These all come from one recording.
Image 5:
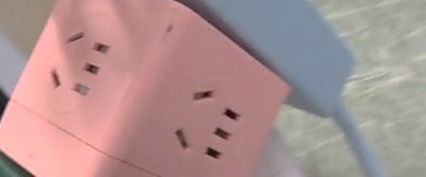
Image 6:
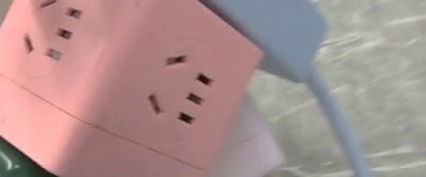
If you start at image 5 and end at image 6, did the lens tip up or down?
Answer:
down
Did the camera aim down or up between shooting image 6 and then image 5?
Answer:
up
